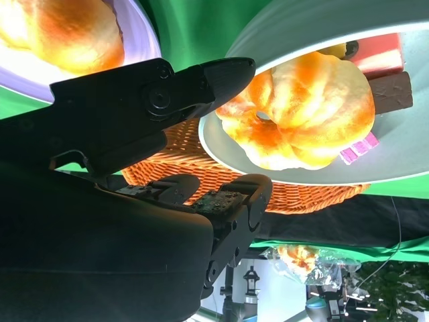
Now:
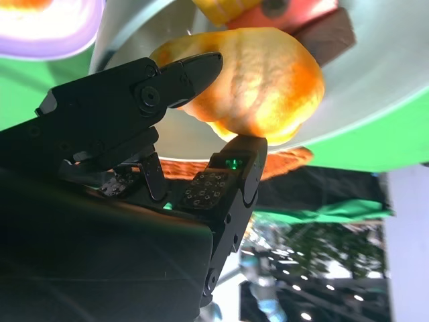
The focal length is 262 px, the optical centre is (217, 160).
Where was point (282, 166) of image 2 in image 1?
[338, 195]
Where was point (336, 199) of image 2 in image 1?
[416, 234]
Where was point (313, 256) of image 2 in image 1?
[398, 304]
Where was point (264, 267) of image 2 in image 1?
[334, 311]
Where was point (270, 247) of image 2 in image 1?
[339, 287]
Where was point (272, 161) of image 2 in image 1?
[327, 190]
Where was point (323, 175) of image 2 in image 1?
[396, 206]
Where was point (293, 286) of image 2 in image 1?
out of view
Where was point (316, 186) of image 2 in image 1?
[389, 218]
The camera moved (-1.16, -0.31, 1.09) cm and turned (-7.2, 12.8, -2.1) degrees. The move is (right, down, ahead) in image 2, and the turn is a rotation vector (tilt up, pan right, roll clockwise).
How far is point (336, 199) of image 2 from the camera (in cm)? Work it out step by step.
Same point in image 1: (416, 234)
Lens distortion: small
With the camera's turn undone = (416, 234) rotated by (7.2, -12.8, 2.1) degrees = (331, 198)
Disparity in x = 331 - 336 = -5 px, too small to triangulate
Estimated depth ≈ 97.6 cm
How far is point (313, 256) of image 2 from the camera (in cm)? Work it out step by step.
Same point in image 1: (398, 304)
Lens distortion: small
With the camera's turn undone = (398, 304) rotated by (7.2, -12.8, 2.1) degrees = (311, 255)
Disparity in x = 311 - 313 = -2 px, too small to triangulate
Estimated depth ≈ 409.0 cm
